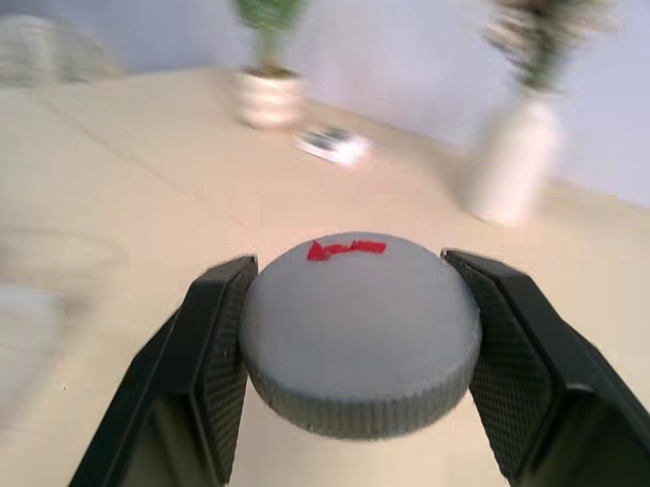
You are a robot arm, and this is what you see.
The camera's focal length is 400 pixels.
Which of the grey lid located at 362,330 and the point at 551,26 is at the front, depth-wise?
grey lid located at 362,330
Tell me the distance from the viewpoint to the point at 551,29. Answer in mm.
316
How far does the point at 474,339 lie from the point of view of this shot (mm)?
73
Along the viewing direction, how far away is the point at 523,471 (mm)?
65
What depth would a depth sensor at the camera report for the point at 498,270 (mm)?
79
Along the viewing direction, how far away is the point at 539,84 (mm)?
373
